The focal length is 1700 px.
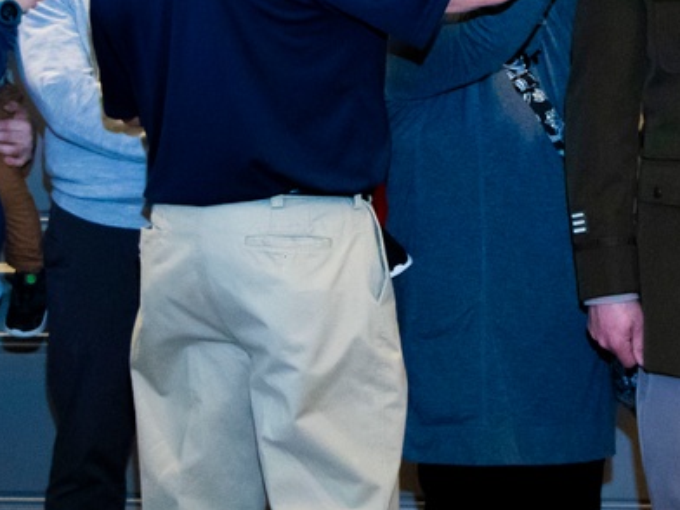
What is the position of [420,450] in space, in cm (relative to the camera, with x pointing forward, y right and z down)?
(261, 12, 30)

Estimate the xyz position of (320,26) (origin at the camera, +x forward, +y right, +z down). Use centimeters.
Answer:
(232, -3, -31)

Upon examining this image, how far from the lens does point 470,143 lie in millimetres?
2565

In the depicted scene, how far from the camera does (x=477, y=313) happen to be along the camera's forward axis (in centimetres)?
255

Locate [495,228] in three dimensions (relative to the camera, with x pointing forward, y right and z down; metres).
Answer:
(2.56, 0.23, -0.04)

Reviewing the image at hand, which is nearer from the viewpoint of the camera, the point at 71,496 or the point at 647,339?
the point at 647,339

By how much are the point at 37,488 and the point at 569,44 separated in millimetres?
1858

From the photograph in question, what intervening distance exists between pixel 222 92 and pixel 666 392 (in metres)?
0.82

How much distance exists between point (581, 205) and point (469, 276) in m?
0.20

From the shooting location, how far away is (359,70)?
2374 mm

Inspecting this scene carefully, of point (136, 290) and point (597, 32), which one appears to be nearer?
point (597, 32)

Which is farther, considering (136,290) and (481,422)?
(136,290)

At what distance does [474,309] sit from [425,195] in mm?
190

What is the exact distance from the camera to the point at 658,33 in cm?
251

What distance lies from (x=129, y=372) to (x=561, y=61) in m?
1.10

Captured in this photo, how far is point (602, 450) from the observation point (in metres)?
2.61

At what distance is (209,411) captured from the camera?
248cm

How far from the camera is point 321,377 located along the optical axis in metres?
2.33

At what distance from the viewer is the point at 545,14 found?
101 inches

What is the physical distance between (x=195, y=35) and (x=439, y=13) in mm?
334

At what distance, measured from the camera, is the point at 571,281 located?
102 inches
